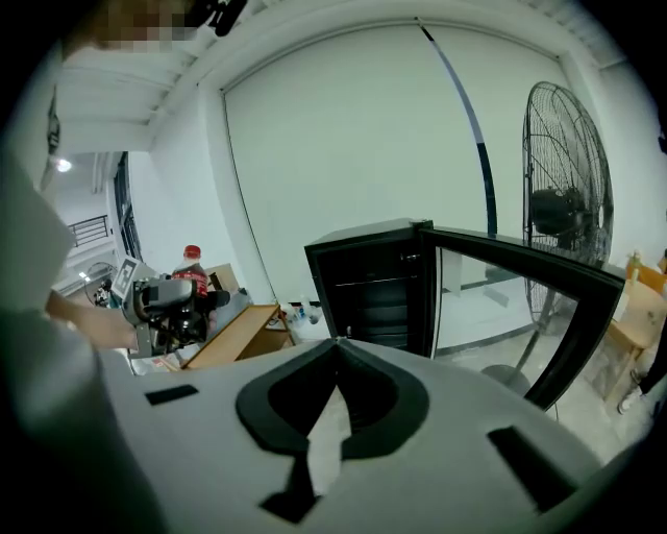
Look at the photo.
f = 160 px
The point at (278, 171) — depth? Give it in inches. Round it.
39
Estimate how far from the lens the point at (225, 240) is. Give it in inches. Round it.
40
Compare the depth of the point at (381, 333) and the point at (397, 275). Which is farther?
point at (381, 333)
Distance from camera to the point at (384, 333): does it exceed 50 inches? (yes/no)
No
From the viewpoint of this shot, is the point at (406, 178) under 15 inches away? (yes/no)
No
Find the distance between the point at (267, 152) and the camera. Give it in inches. Round it.
37
